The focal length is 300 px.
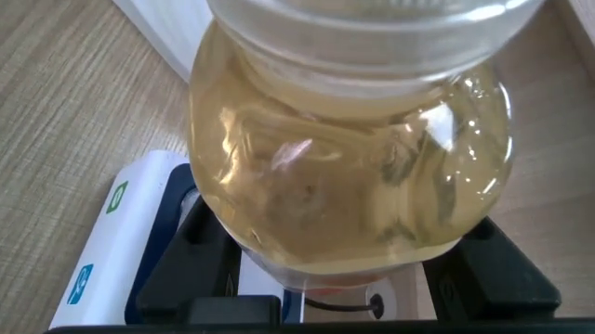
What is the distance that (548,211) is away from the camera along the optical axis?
1.016ft

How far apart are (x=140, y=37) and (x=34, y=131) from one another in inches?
3.61

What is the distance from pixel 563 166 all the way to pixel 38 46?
1.478 ft

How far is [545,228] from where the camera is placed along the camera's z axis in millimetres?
305

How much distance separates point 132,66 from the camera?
0.19m

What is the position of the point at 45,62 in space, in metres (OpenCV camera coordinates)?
(-0.132, -0.054, 0.158)

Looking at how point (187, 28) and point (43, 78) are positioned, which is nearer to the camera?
point (43, 78)

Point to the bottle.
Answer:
[349,159]

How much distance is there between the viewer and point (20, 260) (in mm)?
131

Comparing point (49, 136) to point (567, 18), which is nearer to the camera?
point (49, 136)

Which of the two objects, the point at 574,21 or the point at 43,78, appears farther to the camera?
the point at 574,21

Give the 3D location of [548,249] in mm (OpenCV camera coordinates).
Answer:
(248, 84, 297)

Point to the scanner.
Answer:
[122,246]

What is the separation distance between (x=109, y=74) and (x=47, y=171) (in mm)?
67

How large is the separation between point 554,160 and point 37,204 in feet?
1.45

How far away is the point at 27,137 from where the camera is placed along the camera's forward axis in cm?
14.4

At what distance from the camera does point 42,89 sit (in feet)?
0.51

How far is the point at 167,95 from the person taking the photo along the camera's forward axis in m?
0.20

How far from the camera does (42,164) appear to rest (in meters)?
0.14
